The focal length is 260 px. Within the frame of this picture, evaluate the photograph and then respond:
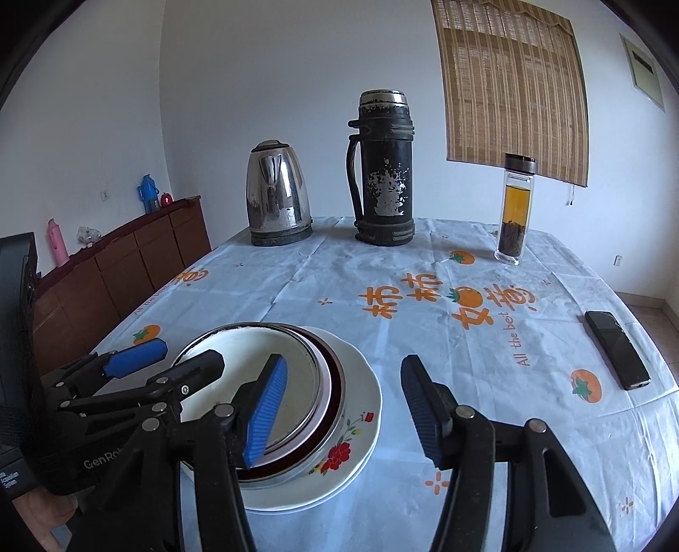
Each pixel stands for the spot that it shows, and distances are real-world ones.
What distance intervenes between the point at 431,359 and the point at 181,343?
11.93 inches

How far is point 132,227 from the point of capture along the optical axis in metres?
1.464

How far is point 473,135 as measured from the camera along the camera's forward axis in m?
1.283

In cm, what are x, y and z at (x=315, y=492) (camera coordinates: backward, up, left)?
(-11.7, -11.3, 1.5)

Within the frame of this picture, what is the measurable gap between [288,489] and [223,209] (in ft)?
7.287

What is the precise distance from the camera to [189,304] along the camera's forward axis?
37.4 centimetres

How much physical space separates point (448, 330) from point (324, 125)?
1643 mm

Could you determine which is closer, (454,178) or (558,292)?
(558,292)

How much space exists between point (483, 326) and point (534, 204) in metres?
1.666

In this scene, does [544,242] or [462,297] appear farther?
[544,242]

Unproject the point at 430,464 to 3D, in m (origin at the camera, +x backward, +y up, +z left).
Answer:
(-0.157, -0.128, -0.067)

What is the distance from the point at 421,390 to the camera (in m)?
0.091

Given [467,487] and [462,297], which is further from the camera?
[462,297]

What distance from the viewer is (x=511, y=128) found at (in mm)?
1158

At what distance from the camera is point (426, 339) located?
0.912 ft

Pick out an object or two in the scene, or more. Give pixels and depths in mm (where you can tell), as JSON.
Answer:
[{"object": "dark phone", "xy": [617, 349]}, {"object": "pink flask", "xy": [57, 242]}, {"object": "wooden sideboard", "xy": [127, 268], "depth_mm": 1386}]

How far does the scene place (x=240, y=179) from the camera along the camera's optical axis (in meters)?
1.775

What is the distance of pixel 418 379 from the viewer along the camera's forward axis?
0.320 feet
